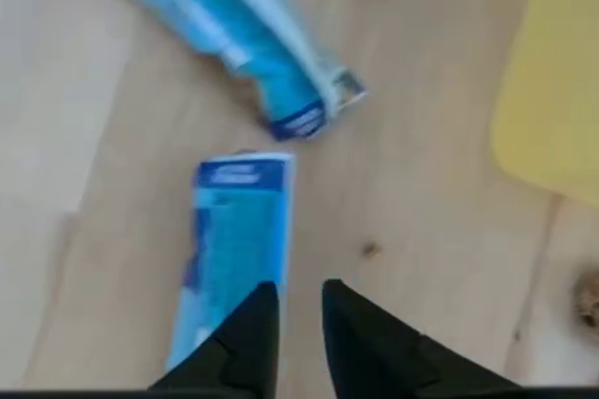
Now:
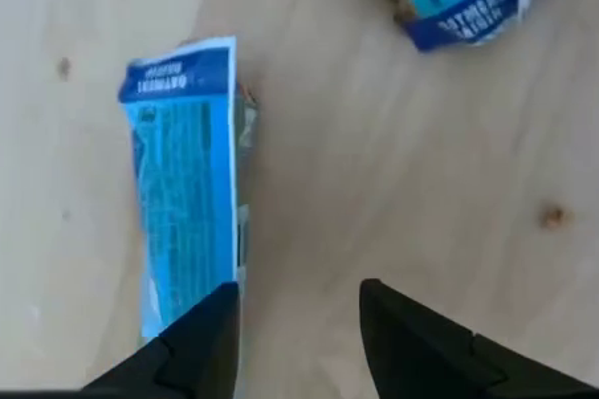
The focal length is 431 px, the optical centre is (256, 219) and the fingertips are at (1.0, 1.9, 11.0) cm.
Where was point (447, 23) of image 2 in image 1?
[289, 125]
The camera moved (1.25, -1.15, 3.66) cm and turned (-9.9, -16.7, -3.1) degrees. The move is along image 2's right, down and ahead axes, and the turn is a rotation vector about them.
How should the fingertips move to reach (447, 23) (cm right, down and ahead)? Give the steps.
In image 1: (289, 125)
Lens distortion: small, but there's too little parallax to triangulate reliably
Depth by eye ≈ 10.2 cm
Right of the camera = (x − centre x) × depth ÷ focal length = (447 − 256) × 10.2 ÷ 431 = 4.5 cm
Down from the camera = (y − centre y) × depth ÷ focal length = (23 − 219) × 10.2 ÷ 431 = -4.6 cm
Offset = (right, down, depth) − fingertips = (4.5, -4.6, 10.2) − (1.0, 1.9, 11.0) = (3.5, -6.5, -0.8) cm
Would closing now pinch that exact spot? no
